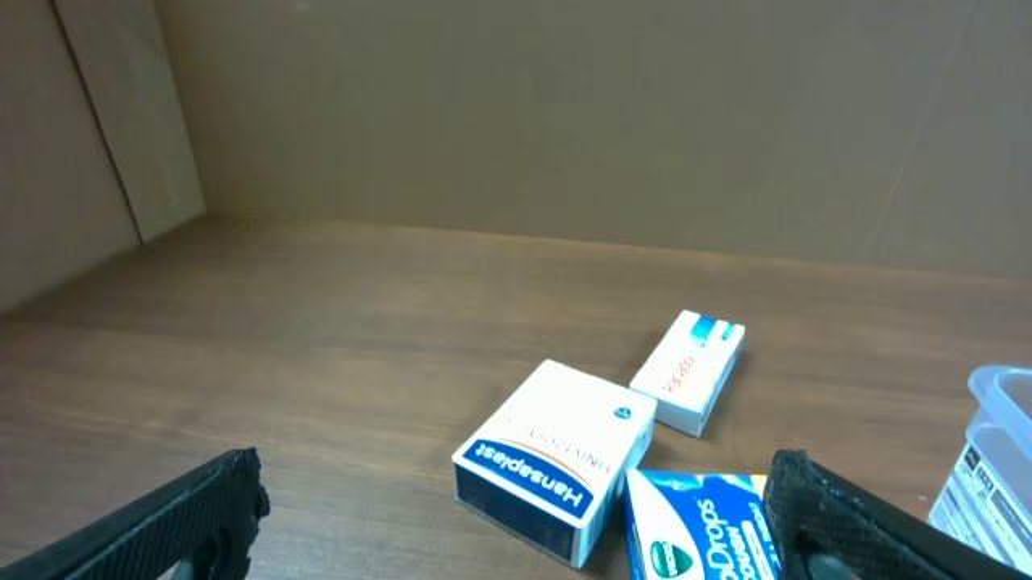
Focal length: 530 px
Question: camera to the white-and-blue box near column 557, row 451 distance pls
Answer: approximately 28.3 centimeters

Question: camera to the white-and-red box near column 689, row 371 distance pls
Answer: approximately 36.7 centimeters

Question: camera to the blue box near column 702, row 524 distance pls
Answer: approximately 25.4 centimeters

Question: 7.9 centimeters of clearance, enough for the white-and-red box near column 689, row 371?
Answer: yes

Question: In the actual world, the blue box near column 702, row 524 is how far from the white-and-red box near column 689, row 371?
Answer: approximately 13.1 centimeters

